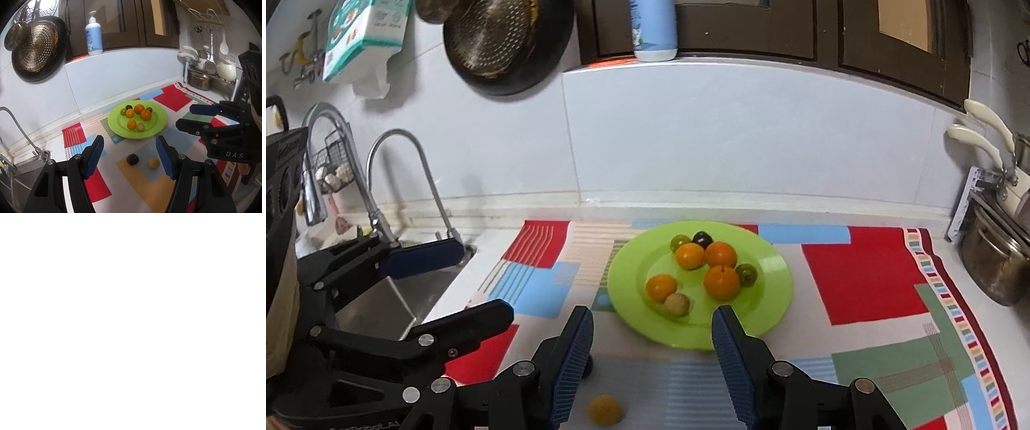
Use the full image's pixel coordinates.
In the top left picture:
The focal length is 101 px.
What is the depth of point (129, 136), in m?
0.292
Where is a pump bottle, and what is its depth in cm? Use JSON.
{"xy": [93, 37], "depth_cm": 27.0}
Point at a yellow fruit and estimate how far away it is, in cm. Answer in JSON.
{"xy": [154, 163], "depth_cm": 21.2}
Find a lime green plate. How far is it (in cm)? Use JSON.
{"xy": [157, 128], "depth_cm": 31.7}
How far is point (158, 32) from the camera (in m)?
0.459
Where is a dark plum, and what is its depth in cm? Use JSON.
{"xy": [132, 159], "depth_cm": 22.6}
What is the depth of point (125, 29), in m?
0.365
